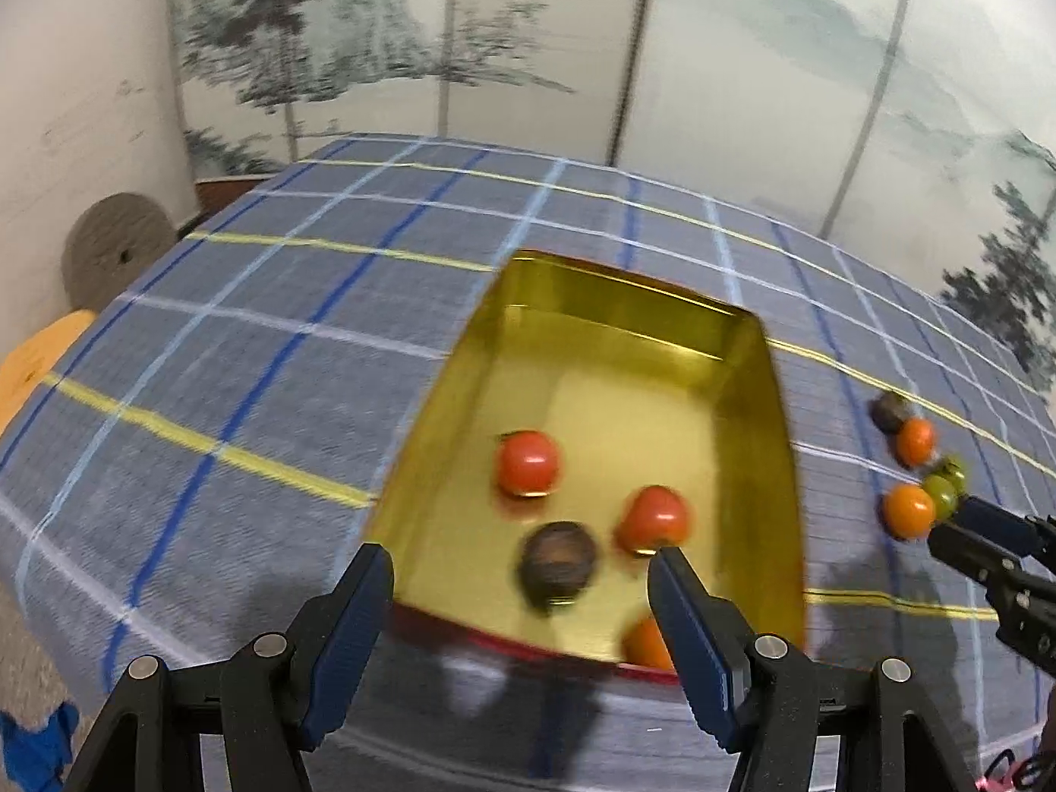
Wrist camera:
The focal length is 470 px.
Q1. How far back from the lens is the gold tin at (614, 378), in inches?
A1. 11.3 in.

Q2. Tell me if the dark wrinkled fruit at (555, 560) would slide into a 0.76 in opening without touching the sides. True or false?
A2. False.

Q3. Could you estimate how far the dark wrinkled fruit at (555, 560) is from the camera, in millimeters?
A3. 184 mm.

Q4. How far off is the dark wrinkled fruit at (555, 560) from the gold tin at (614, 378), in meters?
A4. 0.141 m.

